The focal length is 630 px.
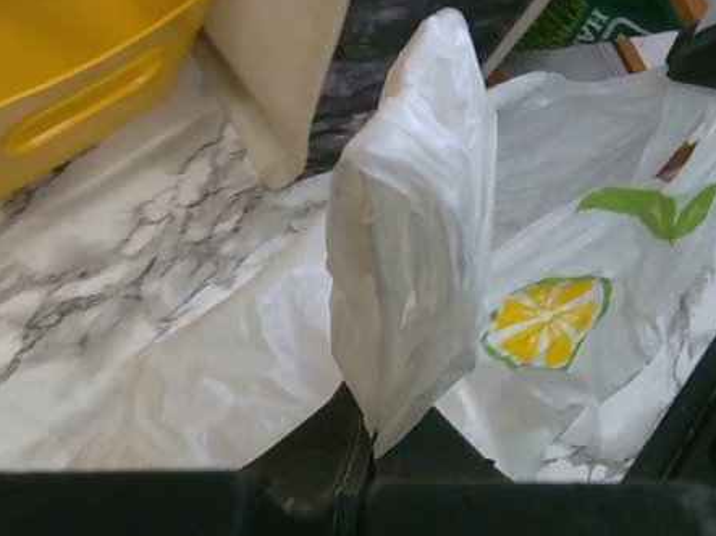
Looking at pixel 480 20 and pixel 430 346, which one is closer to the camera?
pixel 430 346

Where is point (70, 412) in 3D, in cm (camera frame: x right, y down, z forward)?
(-14.0, 7.1, 31.8)

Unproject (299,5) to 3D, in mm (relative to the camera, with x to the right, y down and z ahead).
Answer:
(-27, -122, 300)

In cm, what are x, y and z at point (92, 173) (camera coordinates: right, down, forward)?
(-14.5, -5.2, 36.3)

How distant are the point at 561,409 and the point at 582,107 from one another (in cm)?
14.1

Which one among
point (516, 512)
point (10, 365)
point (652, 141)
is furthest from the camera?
point (10, 365)

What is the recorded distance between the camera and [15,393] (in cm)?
31.3

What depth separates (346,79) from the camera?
336 mm

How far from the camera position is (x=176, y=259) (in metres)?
0.364

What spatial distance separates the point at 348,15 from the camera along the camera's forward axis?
30.2 cm

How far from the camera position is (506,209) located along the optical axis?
24.0cm

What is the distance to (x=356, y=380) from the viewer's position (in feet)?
0.344

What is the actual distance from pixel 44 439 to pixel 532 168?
25.7 centimetres

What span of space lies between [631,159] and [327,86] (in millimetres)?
167

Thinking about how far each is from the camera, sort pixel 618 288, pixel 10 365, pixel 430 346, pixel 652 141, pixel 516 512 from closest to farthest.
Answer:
pixel 516 512 → pixel 430 346 → pixel 652 141 → pixel 618 288 → pixel 10 365

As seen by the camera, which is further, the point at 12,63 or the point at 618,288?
the point at 12,63

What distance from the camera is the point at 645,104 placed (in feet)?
0.726

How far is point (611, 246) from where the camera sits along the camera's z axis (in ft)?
0.801

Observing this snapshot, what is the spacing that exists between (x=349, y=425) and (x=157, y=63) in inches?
10.75

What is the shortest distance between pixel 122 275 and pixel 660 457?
386 millimetres

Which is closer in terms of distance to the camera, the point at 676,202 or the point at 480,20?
the point at 676,202

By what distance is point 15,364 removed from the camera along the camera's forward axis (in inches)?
12.50

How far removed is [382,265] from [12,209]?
12.20 inches
